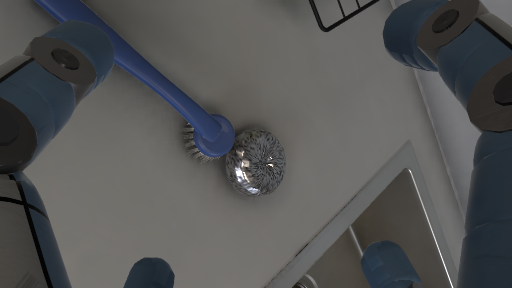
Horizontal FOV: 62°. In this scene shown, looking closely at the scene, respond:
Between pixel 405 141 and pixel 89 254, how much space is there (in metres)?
0.47

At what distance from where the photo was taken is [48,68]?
79 mm

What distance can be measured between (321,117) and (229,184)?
0.16m

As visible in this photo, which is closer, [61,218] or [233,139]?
[61,218]

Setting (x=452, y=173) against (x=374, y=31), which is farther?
(x=452, y=173)

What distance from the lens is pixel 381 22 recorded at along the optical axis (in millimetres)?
618

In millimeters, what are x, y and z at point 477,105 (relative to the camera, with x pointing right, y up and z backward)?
(33, 6, -64)

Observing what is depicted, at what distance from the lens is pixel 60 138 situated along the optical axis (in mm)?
357

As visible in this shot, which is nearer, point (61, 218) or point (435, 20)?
point (435, 20)

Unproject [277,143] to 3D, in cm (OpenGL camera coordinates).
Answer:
(2.3, 0.1, -45.5)

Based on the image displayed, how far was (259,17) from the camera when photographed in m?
0.48

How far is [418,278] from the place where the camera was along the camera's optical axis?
5.35 inches

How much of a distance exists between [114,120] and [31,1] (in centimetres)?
11.5

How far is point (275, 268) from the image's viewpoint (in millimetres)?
493

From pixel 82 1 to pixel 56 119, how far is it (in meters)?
0.34

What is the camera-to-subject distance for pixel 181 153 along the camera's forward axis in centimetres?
42.3

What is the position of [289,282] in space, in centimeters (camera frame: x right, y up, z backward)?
(3.9, -16.3, -50.3)

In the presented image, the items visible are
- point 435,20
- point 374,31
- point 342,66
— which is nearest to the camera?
point 435,20

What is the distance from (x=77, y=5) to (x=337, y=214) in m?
0.38

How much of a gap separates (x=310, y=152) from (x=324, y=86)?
8.8 cm

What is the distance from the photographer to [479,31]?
0.243 ft

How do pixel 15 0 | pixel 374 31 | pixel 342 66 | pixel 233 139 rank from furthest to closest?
pixel 374 31
pixel 342 66
pixel 233 139
pixel 15 0

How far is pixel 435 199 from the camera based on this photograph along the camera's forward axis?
0.70m
